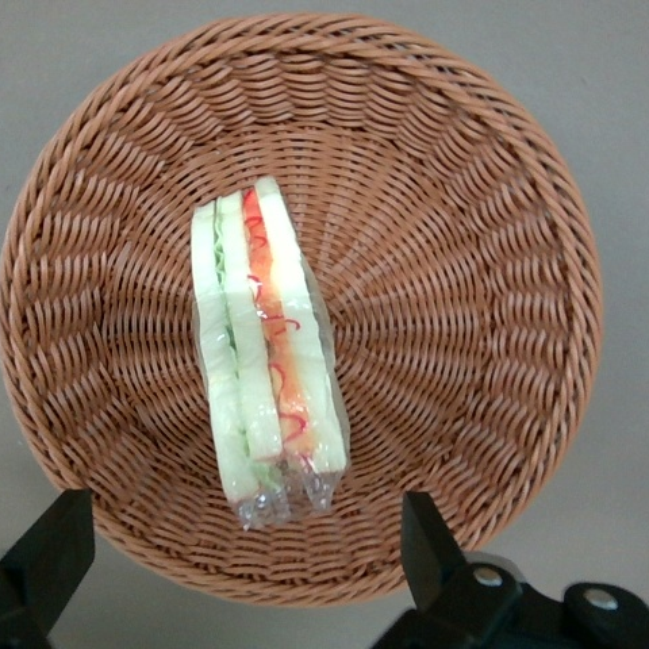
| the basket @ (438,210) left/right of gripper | Right. |
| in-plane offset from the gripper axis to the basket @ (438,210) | 92 millimetres right / 96 millimetres up. |
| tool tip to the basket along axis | 134 millimetres. |
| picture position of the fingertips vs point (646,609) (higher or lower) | Higher. |
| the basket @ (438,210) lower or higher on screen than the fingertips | Higher. |
